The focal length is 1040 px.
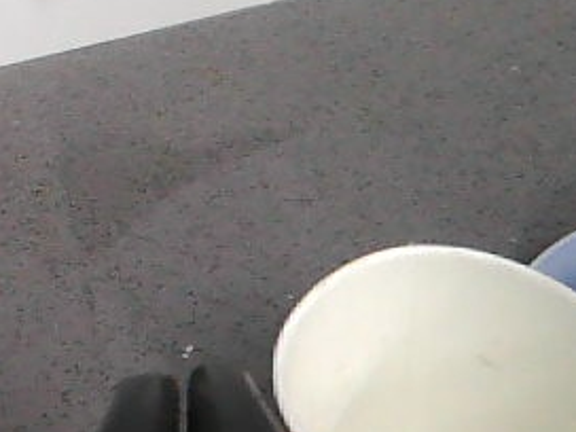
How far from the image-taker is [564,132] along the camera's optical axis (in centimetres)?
58.0

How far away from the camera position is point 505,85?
2.015 ft

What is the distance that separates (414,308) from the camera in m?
0.311

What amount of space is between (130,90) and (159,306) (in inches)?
7.24

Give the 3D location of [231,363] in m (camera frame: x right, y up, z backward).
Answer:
(-0.024, -0.062, -0.445)

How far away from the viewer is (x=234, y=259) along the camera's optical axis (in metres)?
0.496

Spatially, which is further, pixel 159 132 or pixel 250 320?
pixel 159 132

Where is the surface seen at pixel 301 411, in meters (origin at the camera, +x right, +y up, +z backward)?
(0.003, -0.052, -0.280)

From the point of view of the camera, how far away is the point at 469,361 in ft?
1.046

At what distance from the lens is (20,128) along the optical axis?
57.9 cm

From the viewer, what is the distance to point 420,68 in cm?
62.8

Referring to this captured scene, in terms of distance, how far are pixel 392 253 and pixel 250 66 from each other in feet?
1.147

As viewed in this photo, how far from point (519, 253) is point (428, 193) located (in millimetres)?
58

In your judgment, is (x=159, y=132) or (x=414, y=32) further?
(x=414, y=32)

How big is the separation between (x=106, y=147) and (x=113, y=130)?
0.054 ft

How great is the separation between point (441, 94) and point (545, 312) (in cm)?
32.3

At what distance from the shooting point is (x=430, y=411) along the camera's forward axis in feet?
1.071

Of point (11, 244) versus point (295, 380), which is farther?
point (11, 244)

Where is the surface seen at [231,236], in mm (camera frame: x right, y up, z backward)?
(-27, -10, -510)

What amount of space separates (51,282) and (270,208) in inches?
4.56

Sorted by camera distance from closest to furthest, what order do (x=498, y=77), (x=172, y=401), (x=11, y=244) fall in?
1. (x=172, y=401)
2. (x=11, y=244)
3. (x=498, y=77)

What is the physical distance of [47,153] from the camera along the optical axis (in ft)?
1.841

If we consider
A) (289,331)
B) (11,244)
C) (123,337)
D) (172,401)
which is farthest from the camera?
(11,244)
